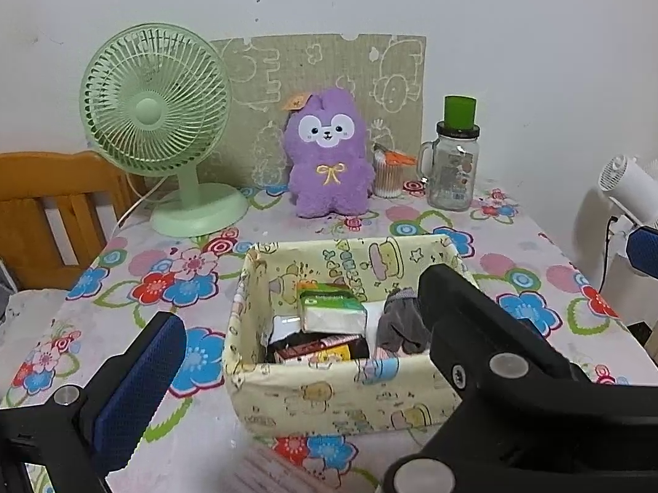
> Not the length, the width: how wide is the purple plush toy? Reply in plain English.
Somewhere near 4.7 inches.
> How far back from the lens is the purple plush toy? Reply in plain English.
I'd say 23.2 inches.
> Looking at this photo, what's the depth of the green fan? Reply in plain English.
It's 16.2 inches away.
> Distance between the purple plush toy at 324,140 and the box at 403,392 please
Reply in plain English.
16.9 inches
